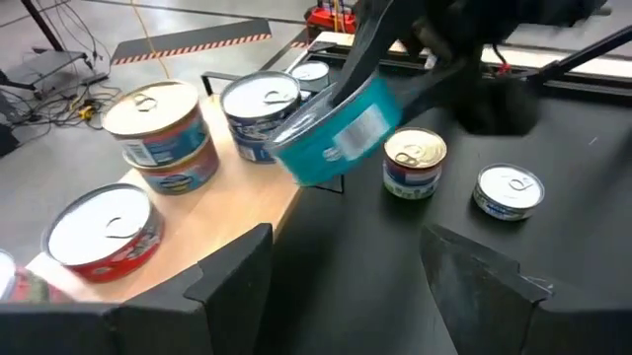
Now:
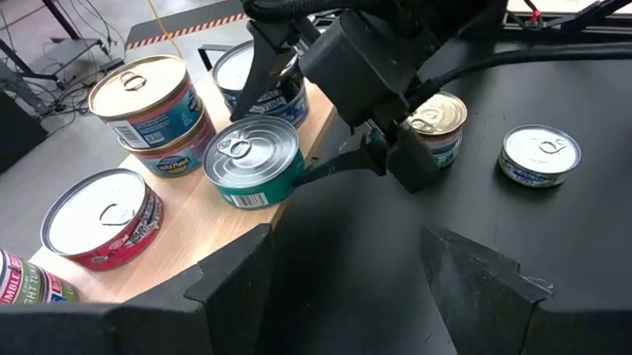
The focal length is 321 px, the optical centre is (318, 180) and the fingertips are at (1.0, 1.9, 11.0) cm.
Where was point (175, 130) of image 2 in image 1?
[182, 151]
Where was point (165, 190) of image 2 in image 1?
[166, 207]
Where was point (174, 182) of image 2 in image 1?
[175, 200]
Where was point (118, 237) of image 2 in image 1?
[123, 249]
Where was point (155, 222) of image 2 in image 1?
[157, 237]
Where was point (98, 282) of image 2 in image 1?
[96, 293]
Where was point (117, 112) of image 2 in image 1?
[131, 131]
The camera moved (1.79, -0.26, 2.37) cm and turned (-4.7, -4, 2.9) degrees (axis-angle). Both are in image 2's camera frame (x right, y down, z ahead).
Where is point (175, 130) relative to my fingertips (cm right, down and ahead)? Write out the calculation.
Same point in image 1: (182, 151)
Lens distortion: small
Without the rotation = (182, 151) rotated by (4.7, 4, -2.9) degrees = (205, 132)
Disparity in x = 205 - 175 = 30 px
Pixels from centre = 205 - 318 = -113 px
Depth = (focal length * move right - pixels from centre * move ahead) / disparity = (321 * 1.79 - (-113) * 2.37) / 30 = (574.59 - (-267.81)) / 30 = 842.4 / 30 = 28.1 cm
Right of the camera ~ -12.7 cm
Down from the camera ~ -4.4 cm
Offset = (right, down, depth) - fingertips = (-12.7, -4.4, 28.1) - (1.0, 1.9, 11.0) = (-13.7, -6.3, 17.1) cm
Would the fingertips close on that exact spot? no
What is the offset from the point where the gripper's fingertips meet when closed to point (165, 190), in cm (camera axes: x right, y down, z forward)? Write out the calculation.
Same point in image 1: (166, 207)
Lens distortion: small
Without the rotation = (166, 207) rotated by (4.7, 4, -2.9) degrees = (194, 187)
Disparity in x = 194 - 165 = 29 px
Pixels from centre = 194 - 318 = -124 px
Depth = (focal length * move right - pixels from centre * move ahead) / disparity = (321 * 1.79 - (-124) * 2.37) / 29 = (574.59 - (-293.88)) / 29 = 868.47 / 29 = 29.9 cm
Right of the camera ~ -14.5 cm
Down from the camera ~ 1.0 cm
Offset = (right, down, depth) - fingertips = (-14.5, 1.0, 29.9) - (1.0, 1.9, 11.0) = (-15.5, -0.9, 18.9) cm
Would the fingertips close on that exact spot? no
